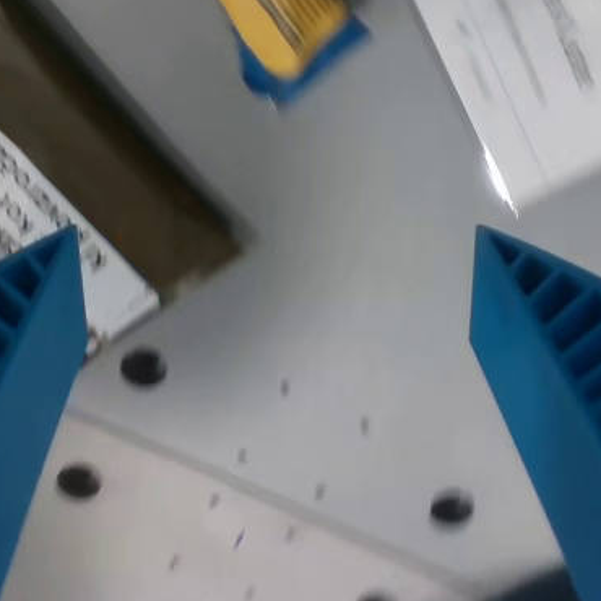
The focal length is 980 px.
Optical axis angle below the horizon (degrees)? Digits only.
62
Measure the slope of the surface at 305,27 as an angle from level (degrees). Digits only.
29
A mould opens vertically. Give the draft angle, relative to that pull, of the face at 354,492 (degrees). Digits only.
90
